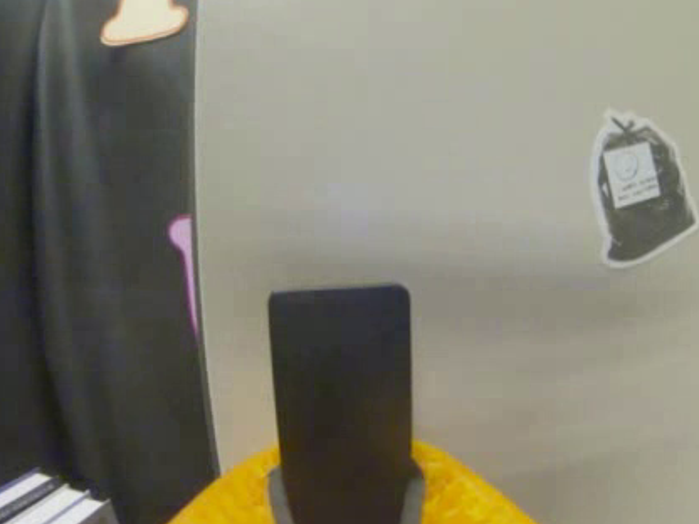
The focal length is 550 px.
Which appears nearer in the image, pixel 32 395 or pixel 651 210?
pixel 651 210

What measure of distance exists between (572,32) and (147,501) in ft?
2.765

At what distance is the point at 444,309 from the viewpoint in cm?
15.2

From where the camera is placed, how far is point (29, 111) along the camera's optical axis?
2.362 ft

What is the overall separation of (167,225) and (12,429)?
41.8 cm

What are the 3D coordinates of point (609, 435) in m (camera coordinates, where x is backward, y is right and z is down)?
(-0.156, 0.083, 0.066)

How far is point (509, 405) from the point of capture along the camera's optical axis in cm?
15.5

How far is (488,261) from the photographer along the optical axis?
0.151m

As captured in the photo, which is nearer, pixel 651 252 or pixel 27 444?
pixel 651 252

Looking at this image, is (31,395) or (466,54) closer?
(466,54)

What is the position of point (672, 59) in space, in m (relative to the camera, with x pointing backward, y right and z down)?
(-0.145, 0.106, -0.073)

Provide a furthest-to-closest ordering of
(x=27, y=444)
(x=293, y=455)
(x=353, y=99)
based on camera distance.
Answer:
(x=27, y=444)
(x=353, y=99)
(x=293, y=455)

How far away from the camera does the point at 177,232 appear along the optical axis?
0.699 metres

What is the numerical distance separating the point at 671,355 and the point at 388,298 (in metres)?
0.102

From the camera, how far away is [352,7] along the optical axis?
14.4 centimetres

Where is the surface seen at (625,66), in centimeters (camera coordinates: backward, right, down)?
(-14.6, 8.6, -6.8)

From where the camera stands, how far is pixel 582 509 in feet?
0.521

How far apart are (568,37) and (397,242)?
8.9cm

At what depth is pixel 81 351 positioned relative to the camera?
72.5 centimetres

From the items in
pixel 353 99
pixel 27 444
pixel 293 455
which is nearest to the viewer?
pixel 293 455

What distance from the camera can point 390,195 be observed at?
0.490ft

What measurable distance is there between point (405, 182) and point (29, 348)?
764 mm

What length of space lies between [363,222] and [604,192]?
7.2 centimetres
